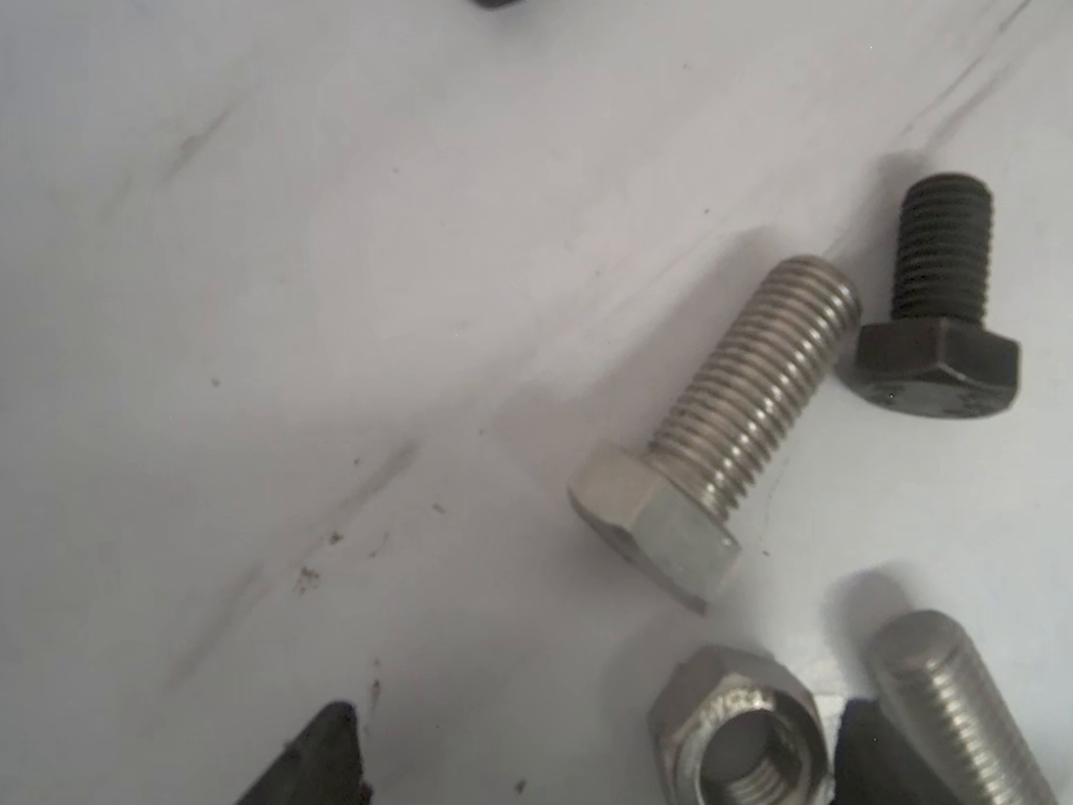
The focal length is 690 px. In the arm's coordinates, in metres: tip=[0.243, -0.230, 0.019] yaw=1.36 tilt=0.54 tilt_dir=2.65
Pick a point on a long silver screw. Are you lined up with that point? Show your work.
Long silver screw: pixel (655, 500)
Spot straight below the gripper: (581, 706)
Offset right in the picture ≈ 0.005 m
Offset up in the picture ≈ 0.034 m
Picture right, in the arm's axes = (cos(yaw), sin(yaw)) = (cos(1.36), sin(1.36)) = (0.209, 0.978)
Picture up, in the arm's axes = (-sin(yaw), cos(yaw)) = (-0.978, 0.209)
Move = offset right × picture right + offset up × picture up = 0.005 × (0.209, 0.978) + 0.034 × (-0.978, 0.209) = (-0.032, 0.012) m
Goal = tip + move = (0.243, -0.230) + (-0.032, 0.012) = (0.211, -0.218) m
Distance to move = √((-0.032)² + 0.012²) = 0.034 m
Lined up (within 0.02 m)? 0.034 ≥ 0.02, so no
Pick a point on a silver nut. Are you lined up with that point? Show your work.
Silver nut: pixel (736, 724)
Spot straight below the gripper: (581, 706)
Offset right in the picture ≈ 0.023 m
Offset up in the picture ≈ -0.001 m
Picture right, in the arm's axes = (cos(yaw), sin(yaw)) = (cos(1.36), sin(1.36)) = (0.209, 0.978)
Picture up, in the arm's axes = (-sin(yaw), cos(yaw)) = (-0.978, 0.209)
Move = offset right × picture right + offset up × picture up = 0.023 × (0.209, 0.978) + (-0.001) × (-0.978, 0.209) = (0.006, 0.022) m
Goal = tip + move = (0.243, -0.230) + (0.006, 0.022) = (0.249, -0.208) m
Distance to move = √(0.006² + 0.022²) = 0.023 m
Lined up (within 0.02 m)? 0.023 ≥ 0.02, so no
